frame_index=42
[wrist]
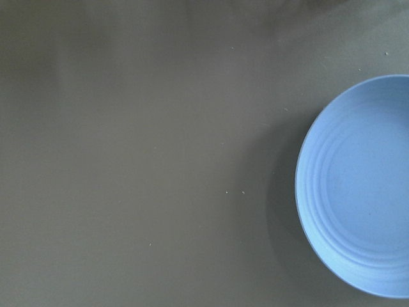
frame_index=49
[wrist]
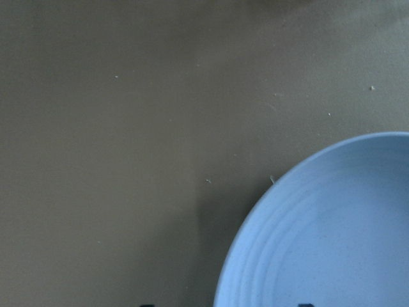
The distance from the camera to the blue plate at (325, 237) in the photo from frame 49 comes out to 20.6 cm.
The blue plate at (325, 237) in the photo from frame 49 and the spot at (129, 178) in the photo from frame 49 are 14.0 cm apart.
